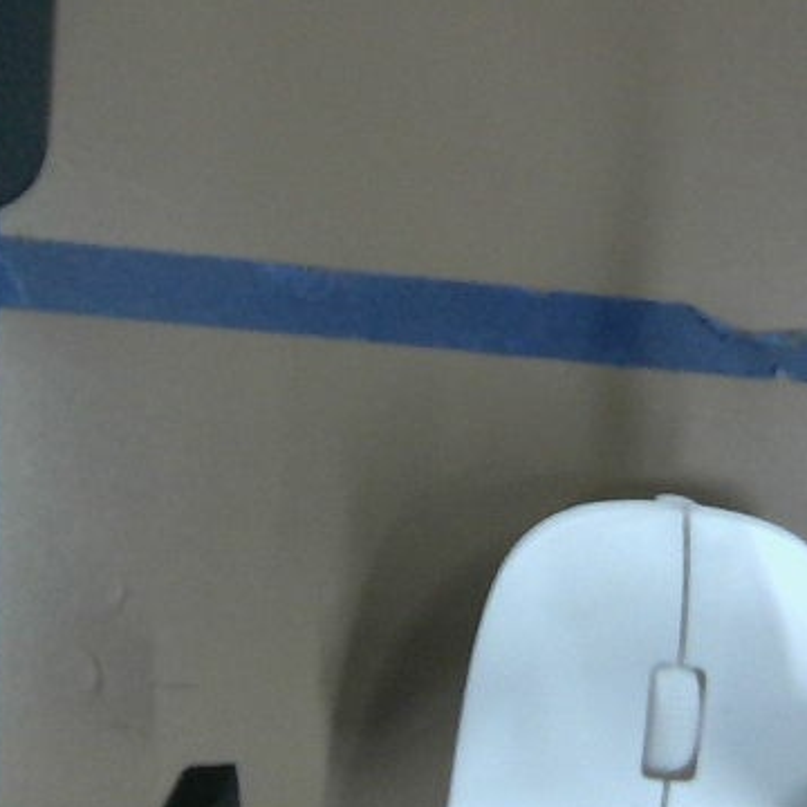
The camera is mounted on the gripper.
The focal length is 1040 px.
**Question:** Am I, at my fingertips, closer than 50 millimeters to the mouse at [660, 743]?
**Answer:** Yes.

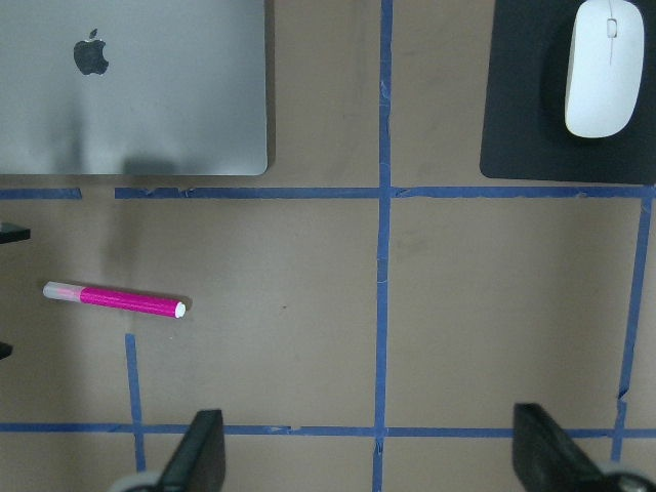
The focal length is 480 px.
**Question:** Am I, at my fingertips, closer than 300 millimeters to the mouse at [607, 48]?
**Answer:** No.

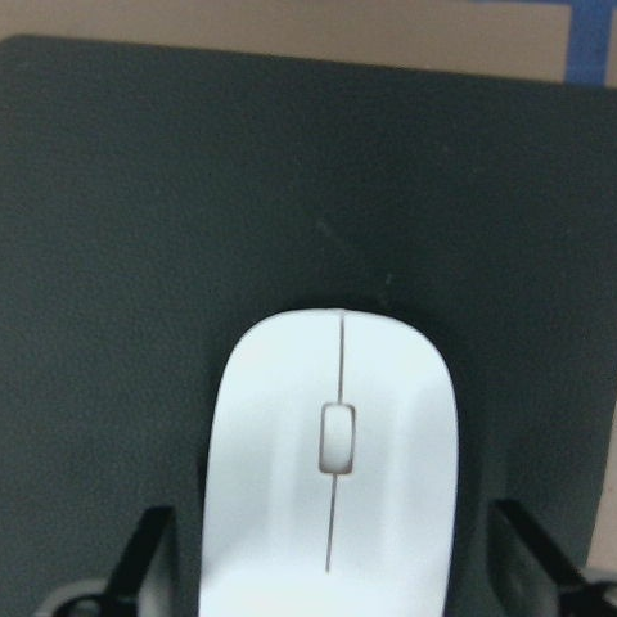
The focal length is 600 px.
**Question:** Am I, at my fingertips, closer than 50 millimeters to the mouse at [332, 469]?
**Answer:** Yes.

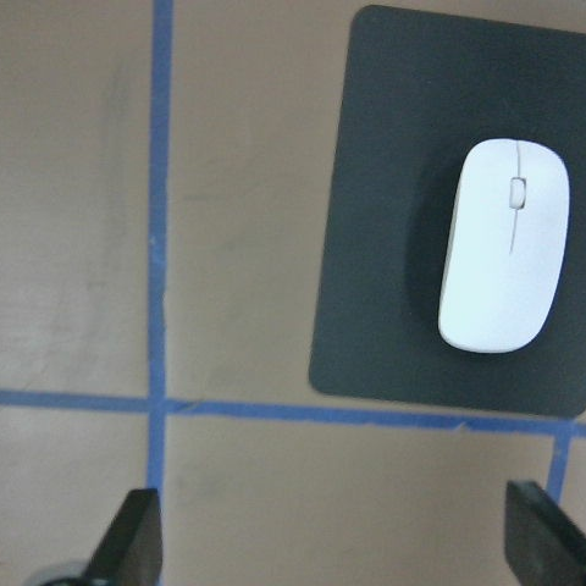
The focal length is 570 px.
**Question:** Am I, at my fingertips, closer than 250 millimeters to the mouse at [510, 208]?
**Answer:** Yes.

